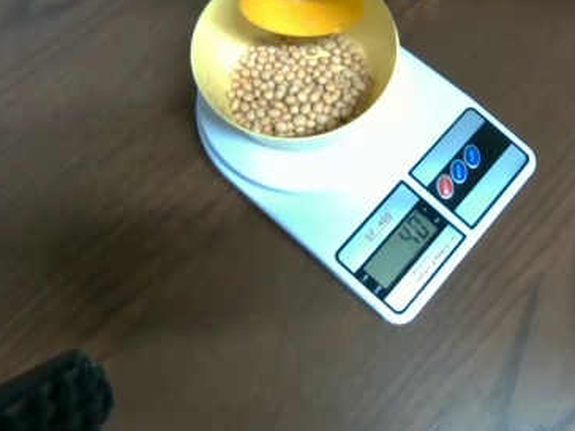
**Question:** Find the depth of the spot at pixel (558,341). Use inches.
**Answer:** 12.0 in

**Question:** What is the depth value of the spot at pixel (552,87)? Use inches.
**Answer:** 14.1 in

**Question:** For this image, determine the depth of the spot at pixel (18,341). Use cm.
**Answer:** 34.5 cm

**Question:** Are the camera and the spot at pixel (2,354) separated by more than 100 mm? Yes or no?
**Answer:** yes

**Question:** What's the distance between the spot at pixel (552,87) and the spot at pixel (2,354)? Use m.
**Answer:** 0.415 m

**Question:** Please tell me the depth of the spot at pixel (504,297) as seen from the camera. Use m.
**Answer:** 0.317 m

